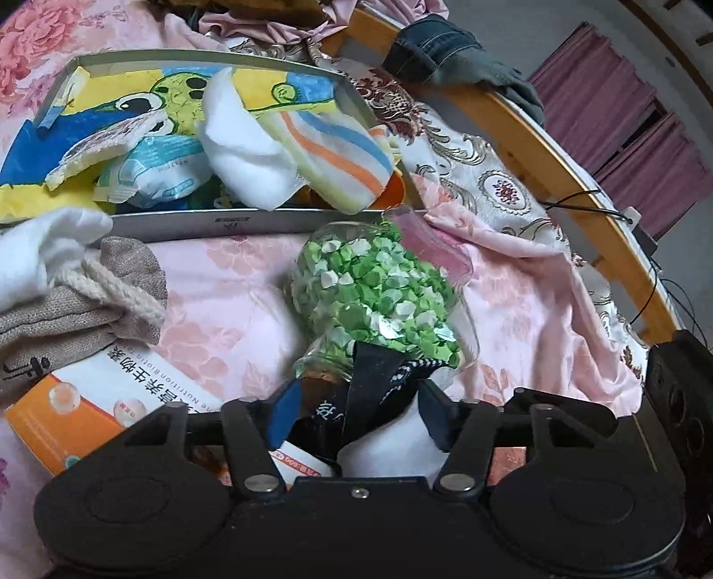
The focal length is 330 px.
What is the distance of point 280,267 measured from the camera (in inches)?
9.31

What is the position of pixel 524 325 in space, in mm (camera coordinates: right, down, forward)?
(186, 20, 347)

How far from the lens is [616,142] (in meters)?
1.84

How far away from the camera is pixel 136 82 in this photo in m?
0.24

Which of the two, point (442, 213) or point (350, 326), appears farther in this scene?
point (442, 213)

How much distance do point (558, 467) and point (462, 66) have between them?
1.704ft

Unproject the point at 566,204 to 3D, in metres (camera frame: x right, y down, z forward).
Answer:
(0.335, -0.168, 0.450)

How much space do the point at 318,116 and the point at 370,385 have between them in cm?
23.2

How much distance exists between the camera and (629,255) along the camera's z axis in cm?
42.9

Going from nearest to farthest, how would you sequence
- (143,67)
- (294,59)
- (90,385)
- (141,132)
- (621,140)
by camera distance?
1. (90,385)
2. (141,132)
3. (143,67)
4. (294,59)
5. (621,140)

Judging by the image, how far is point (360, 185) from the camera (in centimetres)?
23.0

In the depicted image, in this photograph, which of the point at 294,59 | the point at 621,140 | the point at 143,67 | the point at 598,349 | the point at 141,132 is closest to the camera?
the point at 141,132

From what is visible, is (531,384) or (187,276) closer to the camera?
(187,276)

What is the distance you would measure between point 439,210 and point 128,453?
356 mm

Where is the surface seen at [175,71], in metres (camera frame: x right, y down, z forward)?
(-0.211, -0.270, 0.264)

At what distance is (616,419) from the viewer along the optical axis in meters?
0.16

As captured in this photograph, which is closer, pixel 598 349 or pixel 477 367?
pixel 477 367

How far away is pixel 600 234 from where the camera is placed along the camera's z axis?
44.5cm

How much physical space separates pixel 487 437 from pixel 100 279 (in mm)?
133

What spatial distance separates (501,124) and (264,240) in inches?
17.06

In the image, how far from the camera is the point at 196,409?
0.12 metres

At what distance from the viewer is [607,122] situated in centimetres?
180.3

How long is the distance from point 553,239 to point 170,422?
497 mm
